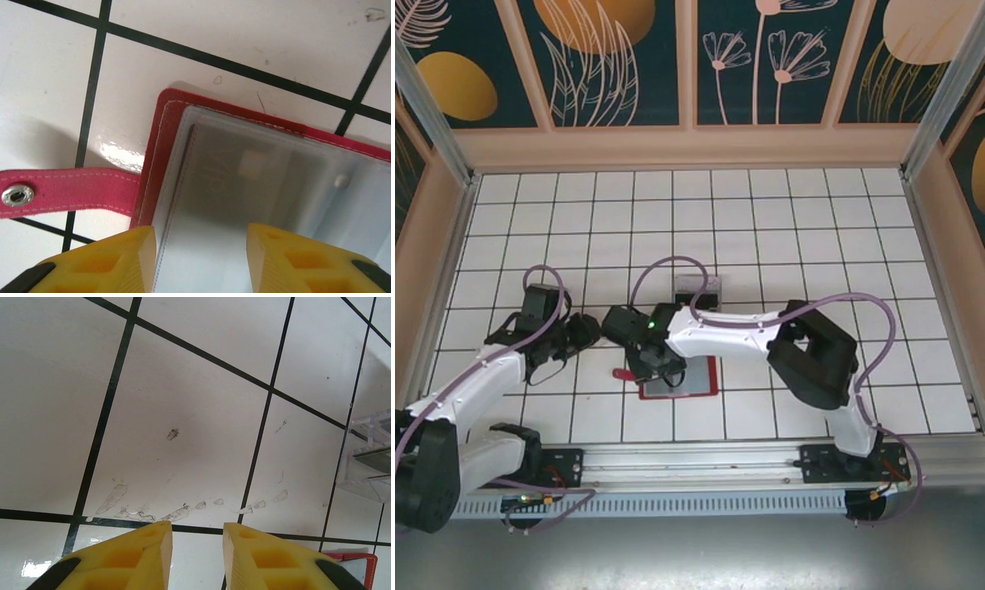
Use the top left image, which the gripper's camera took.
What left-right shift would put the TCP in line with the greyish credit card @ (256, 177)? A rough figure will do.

0.02 meters to the right

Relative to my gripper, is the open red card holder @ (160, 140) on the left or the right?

Left

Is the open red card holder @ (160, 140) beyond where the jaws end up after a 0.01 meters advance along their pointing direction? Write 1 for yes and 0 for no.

1

